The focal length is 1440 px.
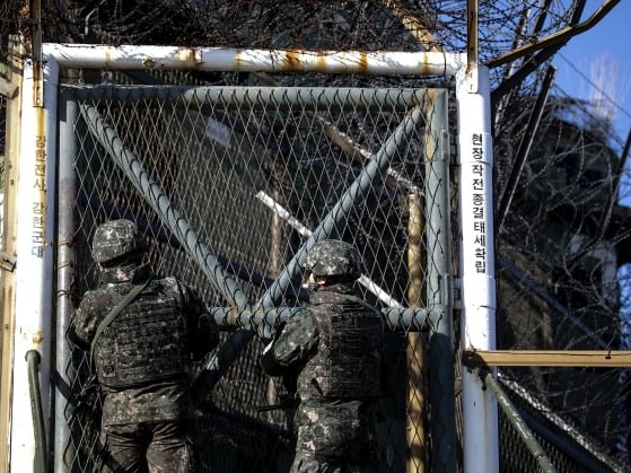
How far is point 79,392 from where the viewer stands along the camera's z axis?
7.65m

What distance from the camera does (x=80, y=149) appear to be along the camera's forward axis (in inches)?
319

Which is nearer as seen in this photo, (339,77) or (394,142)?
(394,142)

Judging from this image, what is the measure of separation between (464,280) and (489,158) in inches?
28.0

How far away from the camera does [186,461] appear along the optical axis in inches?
278

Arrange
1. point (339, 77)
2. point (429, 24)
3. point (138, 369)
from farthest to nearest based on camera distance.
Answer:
point (339, 77)
point (429, 24)
point (138, 369)

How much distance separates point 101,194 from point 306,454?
218 centimetres

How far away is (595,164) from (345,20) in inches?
446

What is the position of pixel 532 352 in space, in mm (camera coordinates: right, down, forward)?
(1132, 607, 7517)

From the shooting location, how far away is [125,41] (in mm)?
9080

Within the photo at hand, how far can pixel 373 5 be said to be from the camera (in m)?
9.01

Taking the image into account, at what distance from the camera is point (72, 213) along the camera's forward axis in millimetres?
7952

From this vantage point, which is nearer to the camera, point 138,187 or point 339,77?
point 138,187

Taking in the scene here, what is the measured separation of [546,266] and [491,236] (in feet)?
24.2

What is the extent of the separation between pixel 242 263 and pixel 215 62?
81.7 inches

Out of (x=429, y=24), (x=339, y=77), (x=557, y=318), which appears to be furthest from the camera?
(x=557, y=318)

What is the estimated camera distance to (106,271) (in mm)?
7295

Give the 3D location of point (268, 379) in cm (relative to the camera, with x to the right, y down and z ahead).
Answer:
(-31, 94, 941)

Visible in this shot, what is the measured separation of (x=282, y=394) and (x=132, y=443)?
78.4 inches

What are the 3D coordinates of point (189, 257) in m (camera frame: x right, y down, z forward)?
(-0.76, 0.13, 8.64)

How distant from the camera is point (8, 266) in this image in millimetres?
7781

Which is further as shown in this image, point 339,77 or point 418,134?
point 339,77

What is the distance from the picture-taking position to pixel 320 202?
36.1 feet
